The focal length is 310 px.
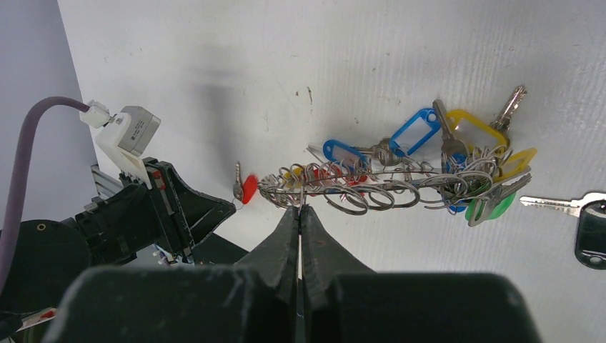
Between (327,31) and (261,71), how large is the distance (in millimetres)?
92

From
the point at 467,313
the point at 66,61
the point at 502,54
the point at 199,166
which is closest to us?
the point at 467,313

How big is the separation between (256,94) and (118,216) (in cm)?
18.6

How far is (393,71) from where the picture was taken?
248mm

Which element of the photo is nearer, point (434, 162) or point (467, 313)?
point (467, 313)

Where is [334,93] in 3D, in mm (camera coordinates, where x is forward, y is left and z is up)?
(287, -29, 75)

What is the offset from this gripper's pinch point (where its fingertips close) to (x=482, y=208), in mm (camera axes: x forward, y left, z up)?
(69, -129, -7)

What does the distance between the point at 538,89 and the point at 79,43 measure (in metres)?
0.739

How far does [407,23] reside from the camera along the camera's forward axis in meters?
0.230

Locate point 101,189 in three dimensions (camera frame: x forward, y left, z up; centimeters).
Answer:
(77.1, 50.8, -3.9)

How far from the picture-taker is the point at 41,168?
68.9 cm

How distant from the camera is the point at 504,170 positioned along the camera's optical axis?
0.213 metres

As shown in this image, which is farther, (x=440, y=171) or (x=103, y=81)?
(x=103, y=81)

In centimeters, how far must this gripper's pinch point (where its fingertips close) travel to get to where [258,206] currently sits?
26.6

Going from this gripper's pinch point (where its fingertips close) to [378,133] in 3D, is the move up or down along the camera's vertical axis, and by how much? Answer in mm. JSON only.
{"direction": "up", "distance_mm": 53}

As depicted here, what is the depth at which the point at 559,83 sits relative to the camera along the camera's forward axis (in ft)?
0.617

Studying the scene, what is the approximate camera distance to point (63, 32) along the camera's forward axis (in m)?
0.656

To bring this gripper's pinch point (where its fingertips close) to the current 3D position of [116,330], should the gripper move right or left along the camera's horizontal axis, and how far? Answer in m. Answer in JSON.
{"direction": "left", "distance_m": 0.017}

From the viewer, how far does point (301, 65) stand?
30.0cm

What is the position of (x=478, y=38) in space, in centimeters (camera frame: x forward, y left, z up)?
(20.6, -11.8, 9.1)

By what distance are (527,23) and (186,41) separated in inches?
14.39

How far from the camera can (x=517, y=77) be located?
0.656ft

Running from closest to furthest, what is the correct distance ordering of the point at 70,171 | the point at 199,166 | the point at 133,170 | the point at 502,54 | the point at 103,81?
the point at 502,54 → the point at 133,170 → the point at 199,166 → the point at 103,81 → the point at 70,171

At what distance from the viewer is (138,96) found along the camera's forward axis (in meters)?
0.516

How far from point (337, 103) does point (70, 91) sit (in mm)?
704

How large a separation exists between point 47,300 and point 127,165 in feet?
0.409
